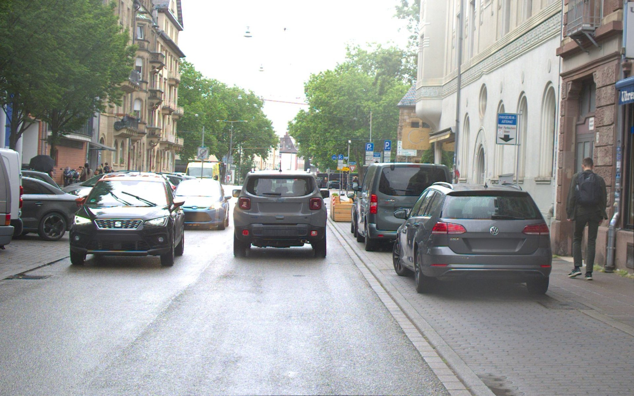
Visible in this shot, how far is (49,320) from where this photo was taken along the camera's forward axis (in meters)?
11.8

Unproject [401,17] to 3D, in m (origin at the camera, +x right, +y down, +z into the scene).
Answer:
(4.61, -9.34, 60.25)

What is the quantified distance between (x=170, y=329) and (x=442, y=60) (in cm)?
3345

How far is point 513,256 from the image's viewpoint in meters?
14.1

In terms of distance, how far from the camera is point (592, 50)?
21.1 meters

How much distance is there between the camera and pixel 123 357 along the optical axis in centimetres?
953

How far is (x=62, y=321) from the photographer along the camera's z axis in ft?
38.8

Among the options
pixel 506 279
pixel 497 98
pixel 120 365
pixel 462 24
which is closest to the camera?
pixel 120 365

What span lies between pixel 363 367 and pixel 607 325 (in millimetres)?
3887

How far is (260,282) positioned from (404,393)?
842 centimetres

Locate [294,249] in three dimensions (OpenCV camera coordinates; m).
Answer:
(-0.38, 1.03, 20.84)

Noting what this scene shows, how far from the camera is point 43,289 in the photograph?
1499cm

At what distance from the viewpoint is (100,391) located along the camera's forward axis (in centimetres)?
809

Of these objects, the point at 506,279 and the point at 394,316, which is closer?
the point at 394,316

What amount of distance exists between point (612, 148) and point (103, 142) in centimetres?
6261

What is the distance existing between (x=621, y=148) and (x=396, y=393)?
12.2 meters

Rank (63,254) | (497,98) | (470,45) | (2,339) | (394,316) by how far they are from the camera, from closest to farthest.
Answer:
1. (2,339)
2. (394,316)
3. (63,254)
4. (497,98)
5. (470,45)

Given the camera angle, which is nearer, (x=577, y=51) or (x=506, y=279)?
(x=506, y=279)

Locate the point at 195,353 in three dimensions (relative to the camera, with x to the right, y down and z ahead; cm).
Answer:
(-104, 137, 980)

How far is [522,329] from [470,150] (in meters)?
26.9

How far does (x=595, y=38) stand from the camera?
20.9 meters

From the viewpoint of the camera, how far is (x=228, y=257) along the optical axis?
21169mm
